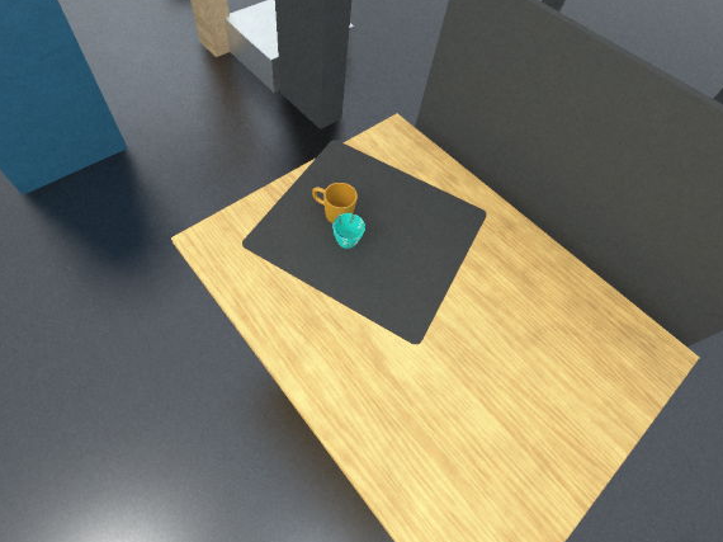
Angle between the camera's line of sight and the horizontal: 60°
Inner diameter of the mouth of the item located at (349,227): 0.071 m
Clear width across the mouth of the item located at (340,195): 0.073 m
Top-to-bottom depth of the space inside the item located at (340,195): 0.068 m
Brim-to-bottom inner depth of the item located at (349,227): 0.052 m
